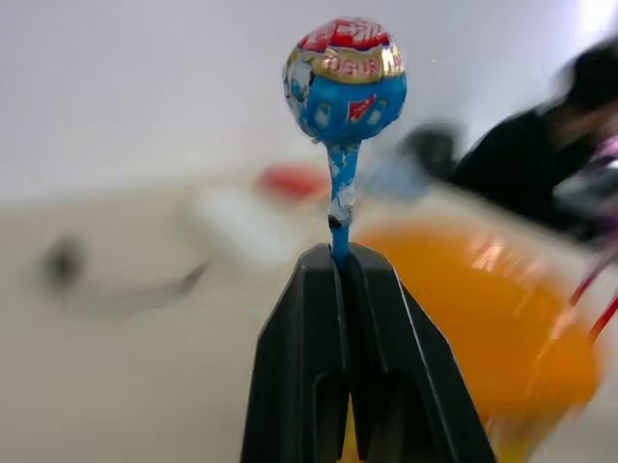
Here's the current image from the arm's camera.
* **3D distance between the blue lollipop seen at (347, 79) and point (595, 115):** 107.9 centimeters
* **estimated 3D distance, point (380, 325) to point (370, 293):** 0.7 centimeters
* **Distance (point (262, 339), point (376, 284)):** 2.3 centimeters
